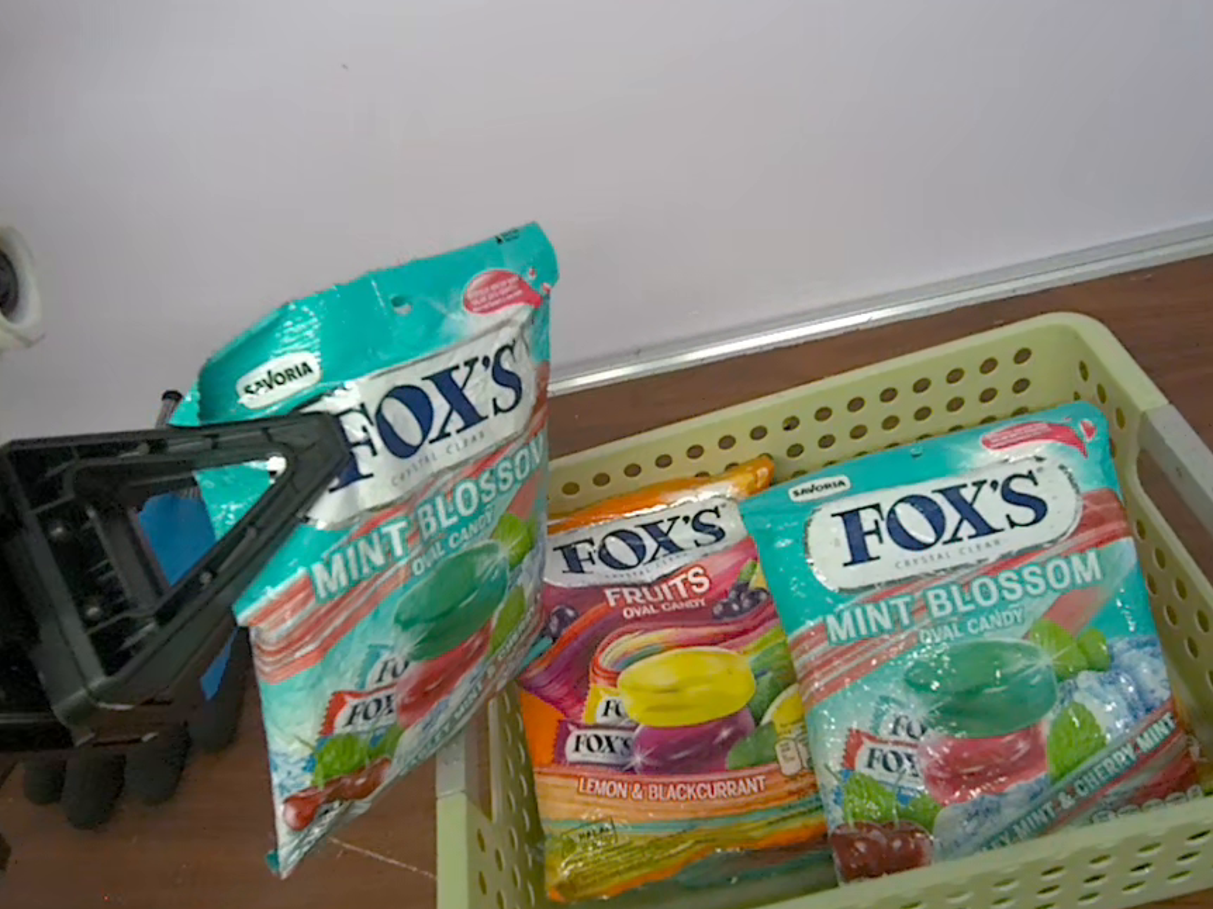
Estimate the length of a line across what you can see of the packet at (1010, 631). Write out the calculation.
Real size ≈ 12.9 cm
Edge pixels: (802, 686), (1148, 595)
Apparent size = √((1148 - 802)² + (686 - 595)²) = 358 px
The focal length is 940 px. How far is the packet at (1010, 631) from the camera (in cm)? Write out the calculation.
Depth = focal length × real size / apparent size = 940 × 12.9 / 358 = 33.9 cm
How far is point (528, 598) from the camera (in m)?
0.35
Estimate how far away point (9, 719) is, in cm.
22.2
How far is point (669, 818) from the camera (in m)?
0.37
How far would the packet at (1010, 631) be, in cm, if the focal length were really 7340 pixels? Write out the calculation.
Depth = focal length × real size / apparent size = 7340 × 12.9 / 358 = 264.5 cm
